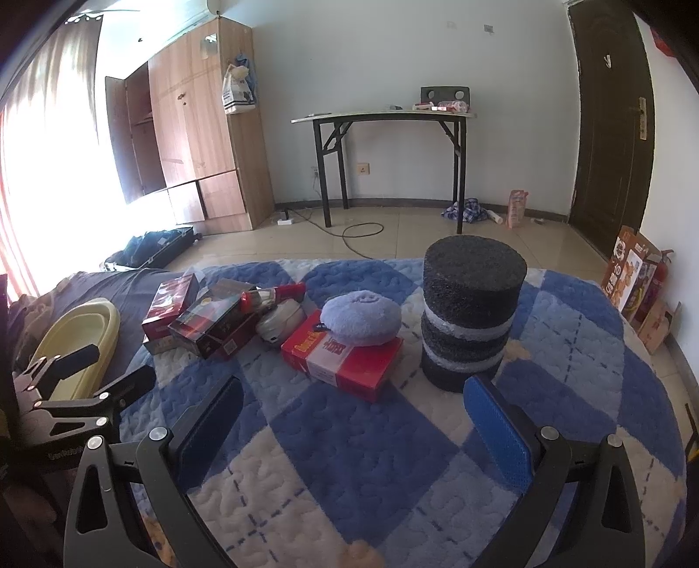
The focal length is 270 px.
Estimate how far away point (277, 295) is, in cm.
23.9
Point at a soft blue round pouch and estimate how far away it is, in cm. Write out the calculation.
Location: (362, 318)
Endpoints: (320, 318), (401, 318)
Size in the image = 401 - 320 = 81 px
Actual size ≈ 5.9 cm
Depth = focal length * actual size / size in the image = 270 * 5.9 / 81 = 19.7 cm
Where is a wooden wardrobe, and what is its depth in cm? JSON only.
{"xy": [212, 154], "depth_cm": 146.7}
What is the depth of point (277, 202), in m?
2.058
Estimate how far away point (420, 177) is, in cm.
181.4
